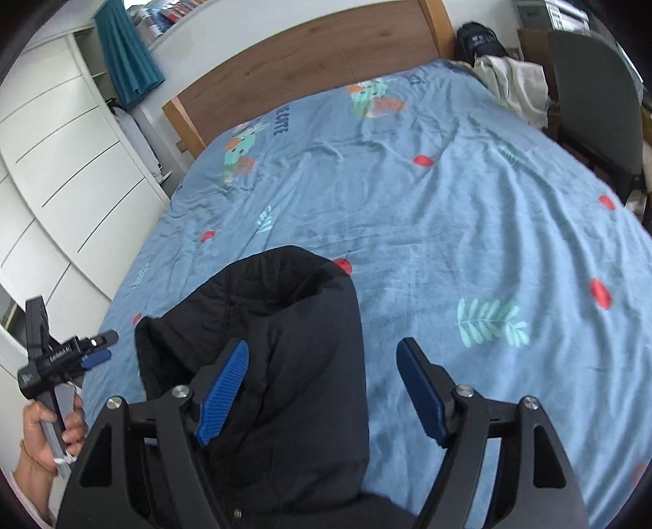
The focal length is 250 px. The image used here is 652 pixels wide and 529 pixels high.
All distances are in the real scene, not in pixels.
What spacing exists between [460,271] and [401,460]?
21.6 cm

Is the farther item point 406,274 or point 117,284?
point 117,284

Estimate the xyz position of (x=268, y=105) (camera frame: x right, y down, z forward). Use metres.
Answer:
(-0.273, -0.855, 1.041)

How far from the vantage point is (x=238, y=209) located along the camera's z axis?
2.025 feet

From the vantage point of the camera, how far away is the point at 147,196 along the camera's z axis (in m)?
1.18

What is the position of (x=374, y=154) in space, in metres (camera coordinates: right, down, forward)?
(0.119, -0.274, 0.523)

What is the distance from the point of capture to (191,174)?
39.59 inches

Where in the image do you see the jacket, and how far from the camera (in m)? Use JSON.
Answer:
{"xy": [277, 350], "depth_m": 0.162}

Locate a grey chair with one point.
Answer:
(590, 94)

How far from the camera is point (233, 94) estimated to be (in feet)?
3.28

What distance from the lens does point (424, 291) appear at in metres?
0.27

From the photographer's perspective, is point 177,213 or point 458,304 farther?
point 177,213

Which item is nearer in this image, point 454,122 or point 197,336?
point 197,336

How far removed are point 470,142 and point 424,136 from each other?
0.12 meters

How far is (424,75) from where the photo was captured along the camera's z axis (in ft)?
2.24

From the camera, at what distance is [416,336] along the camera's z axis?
242 millimetres

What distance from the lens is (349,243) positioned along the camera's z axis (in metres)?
0.37

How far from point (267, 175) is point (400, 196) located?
45.6 cm

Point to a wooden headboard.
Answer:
(310,57)

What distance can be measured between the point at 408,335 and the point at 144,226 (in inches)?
57.30
